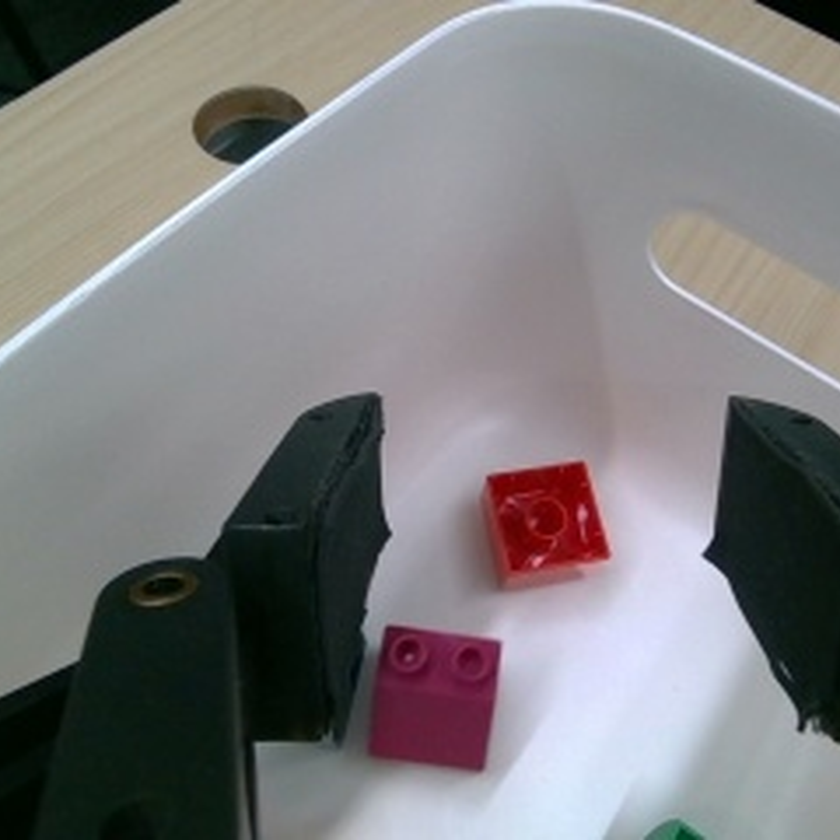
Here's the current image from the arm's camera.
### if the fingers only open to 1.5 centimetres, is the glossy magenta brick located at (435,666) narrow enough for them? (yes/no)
no

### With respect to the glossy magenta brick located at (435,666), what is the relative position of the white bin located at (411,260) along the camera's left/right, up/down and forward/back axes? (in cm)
left by 0.4 centimetres, up by 10.2 centimetres and back by 2.0 centimetres

